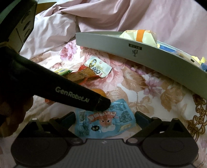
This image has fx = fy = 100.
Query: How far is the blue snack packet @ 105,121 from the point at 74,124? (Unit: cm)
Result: Roughly 4.6 cm in a straight line.
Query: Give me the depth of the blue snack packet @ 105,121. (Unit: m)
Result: That's 0.132 m.
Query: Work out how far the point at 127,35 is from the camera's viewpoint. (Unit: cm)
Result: Somewhere near 16.1 cm.
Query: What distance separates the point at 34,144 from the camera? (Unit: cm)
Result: The depth is 4.0 cm.
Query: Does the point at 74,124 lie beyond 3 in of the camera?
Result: Yep
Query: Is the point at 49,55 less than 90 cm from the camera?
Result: Yep
